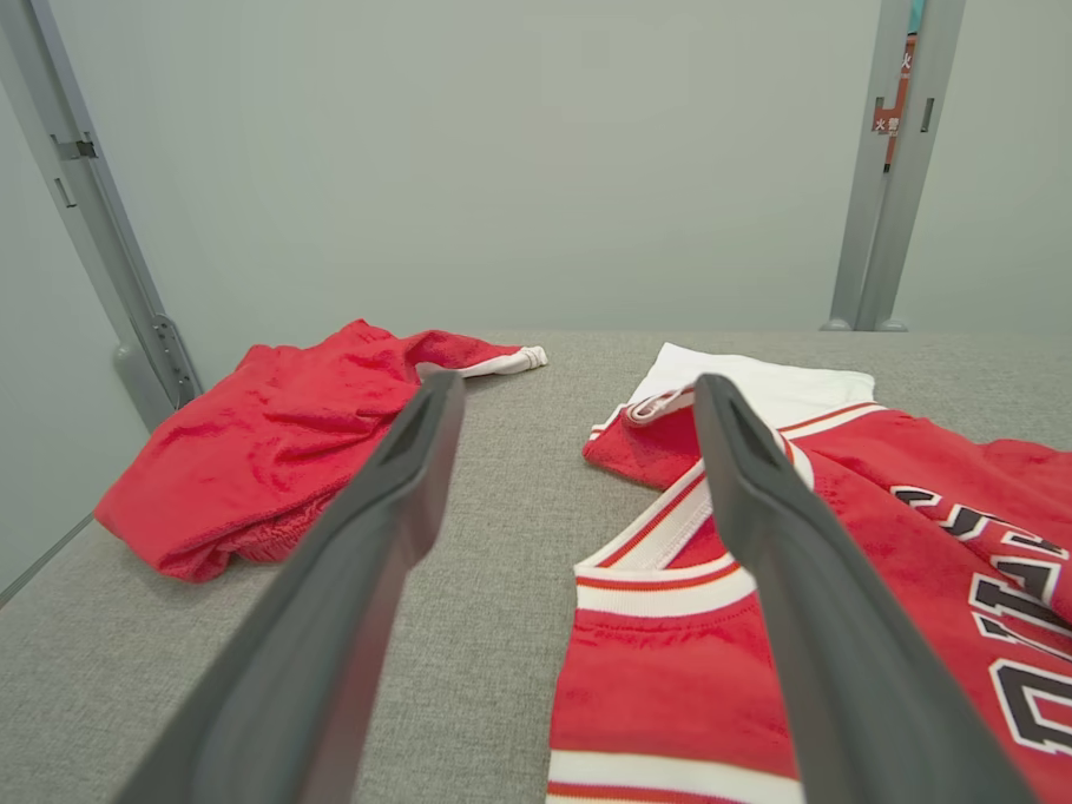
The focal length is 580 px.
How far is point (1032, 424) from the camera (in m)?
0.306
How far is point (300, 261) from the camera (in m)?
0.784
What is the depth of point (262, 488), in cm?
26.2
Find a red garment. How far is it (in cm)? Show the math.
Position in the image: (244, 466)
Opposite edges: (136, 551), (430, 331)
Span in pixels = √((430 - 136)² + (551 - 331)²) = 367 px
Real span ≈ 18.1 cm
Distance from the camera = focal length × real span / span in pixels = 580 × 18.1 / 367 = 28.6 cm
